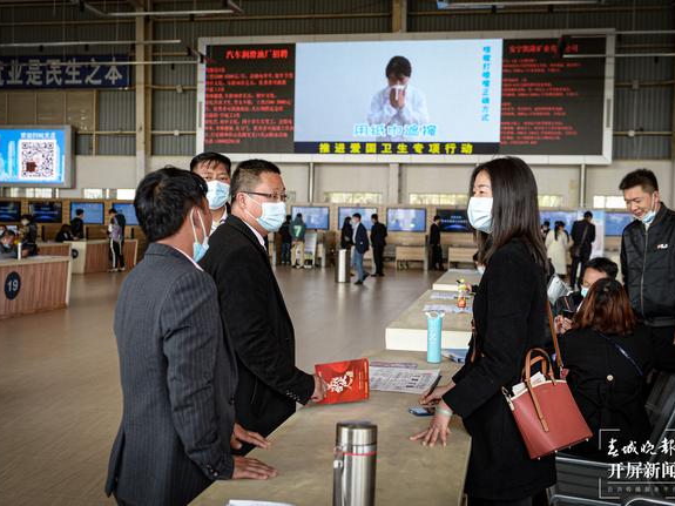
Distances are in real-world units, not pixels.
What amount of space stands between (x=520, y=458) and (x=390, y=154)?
16.6 metres

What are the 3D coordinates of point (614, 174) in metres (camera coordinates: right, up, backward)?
(7.12, 2.02, -18.44)

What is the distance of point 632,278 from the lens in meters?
3.97

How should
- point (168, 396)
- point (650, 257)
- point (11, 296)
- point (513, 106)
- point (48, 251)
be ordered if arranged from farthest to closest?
point (513, 106), point (48, 251), point (11, 296), point (650, 257), point (168, 396)

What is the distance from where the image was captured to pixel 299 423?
2.03 m

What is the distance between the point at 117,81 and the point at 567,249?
42.3 feet

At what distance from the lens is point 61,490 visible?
3.37 m

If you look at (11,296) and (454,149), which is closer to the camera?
(11,296)

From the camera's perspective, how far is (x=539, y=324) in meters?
1.88

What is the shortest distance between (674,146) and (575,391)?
1728 cm

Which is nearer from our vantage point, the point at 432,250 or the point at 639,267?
the point at 639,267

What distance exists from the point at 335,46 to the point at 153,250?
56.9 ft

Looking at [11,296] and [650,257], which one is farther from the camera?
[11,296]

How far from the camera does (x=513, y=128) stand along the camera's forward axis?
57.0ft

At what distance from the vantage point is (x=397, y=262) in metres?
19.4

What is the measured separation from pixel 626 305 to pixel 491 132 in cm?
1506

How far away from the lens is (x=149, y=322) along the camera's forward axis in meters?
1.58

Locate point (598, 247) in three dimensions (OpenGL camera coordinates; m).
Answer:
(5.91, 0.13, -16.27)

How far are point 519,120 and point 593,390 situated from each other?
15.3 meters

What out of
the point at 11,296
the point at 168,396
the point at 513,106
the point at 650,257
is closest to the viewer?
the point at 168,396

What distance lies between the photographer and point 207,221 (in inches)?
70.4

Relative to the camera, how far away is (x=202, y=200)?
174 cm

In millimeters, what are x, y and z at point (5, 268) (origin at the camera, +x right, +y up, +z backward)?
(-4137, -190, -8790)
